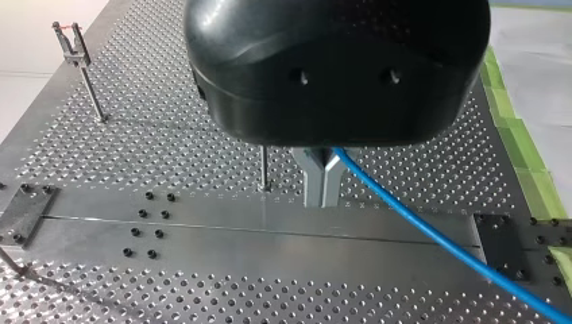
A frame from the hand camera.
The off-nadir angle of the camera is 44 deg.
